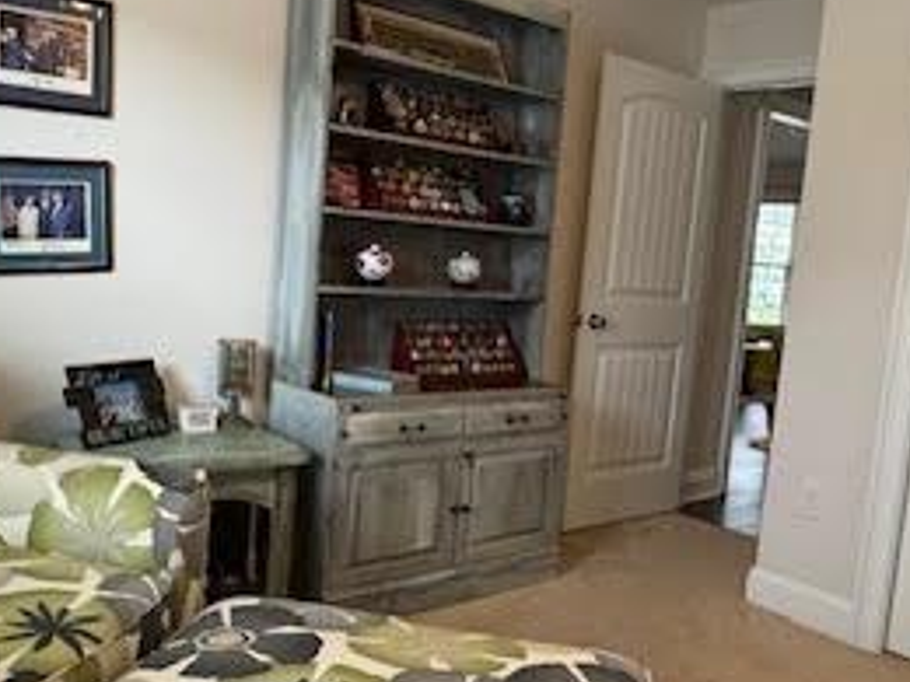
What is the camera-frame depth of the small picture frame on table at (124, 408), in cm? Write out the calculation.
Edges: (65, 405), (164, 383)
Real size parallel to the image plane ≈ 28.4 cm
Apparent size = √((164 - 65)² + (405 - 383)²) = 101 px
Focal length ≈ 890 px
Distance from the camera = focal length × real size / apparent size = 890 × 28.4 / 101 = 250.3 cm
